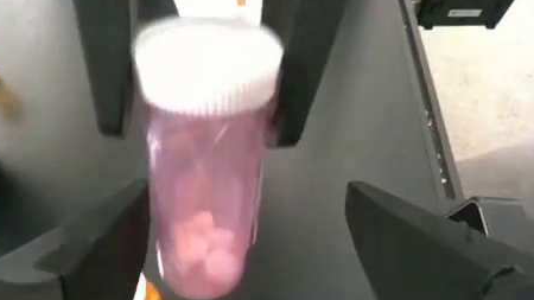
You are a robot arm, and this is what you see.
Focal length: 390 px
Does the pinkish bottle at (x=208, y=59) appear on the right-hand side relative to the gripper? True or false?
false
Up or down in my own frame, to aim at the pinkish bottle?
up
Checking: how far is the pinkish bottle from my camera right now? Answer in cm. Round it.
7cm
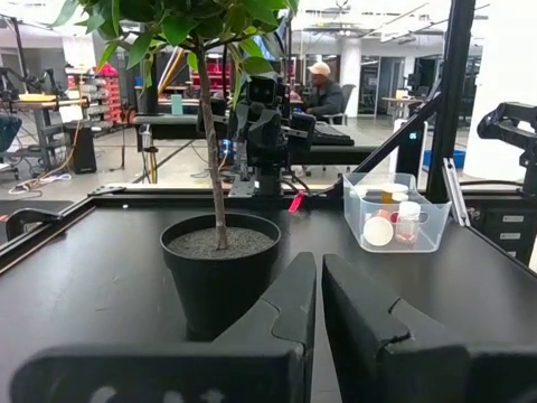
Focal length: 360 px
Does the plant pot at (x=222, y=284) appear on the right-hand side relative to the gripper? True or false?
false
Up or down in my own frame, to aim at the plant pot?
down
Checking: how far is the plant pot from my camera right now? Answer in cm. Round it.
35cm
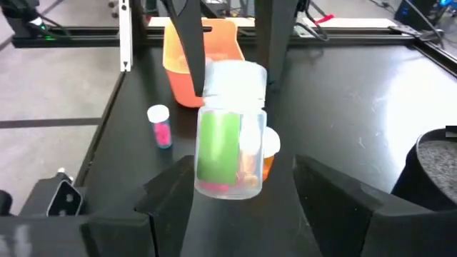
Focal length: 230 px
Does the white cap at (x=158, y=111) appear on the right-hand side relative to the gripper? True or false?
false
Up or down in my own frame, to aim at the opaque orange plastic bin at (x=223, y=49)?
up
Checking: how far is the opaque orange plastic bin from my camera right now? Answer in cm. Round it.
51cm
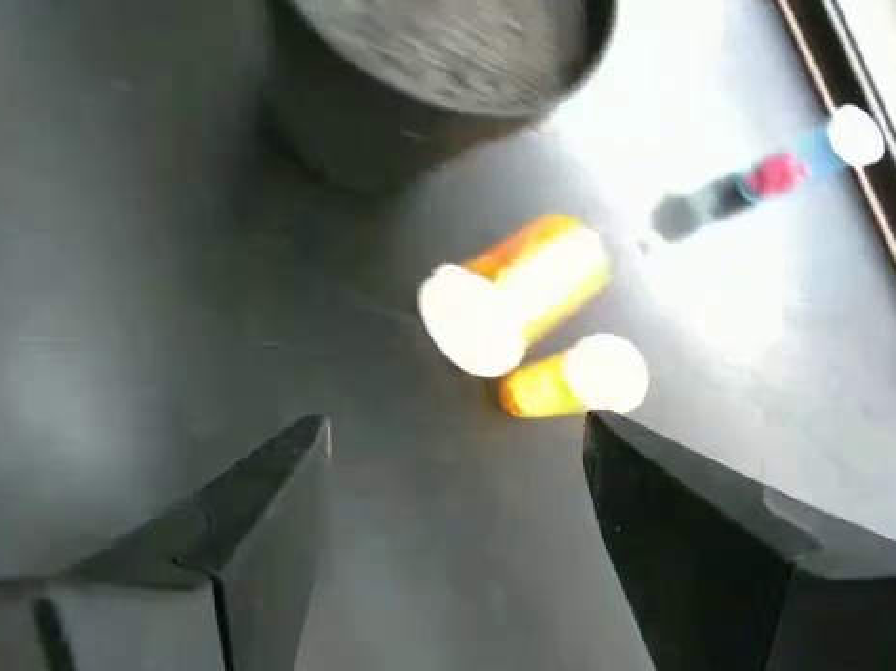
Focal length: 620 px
Checking: how far is the white cap at (x=468, y=313) from my camera right now? Answer in cm. Round it.
26cm
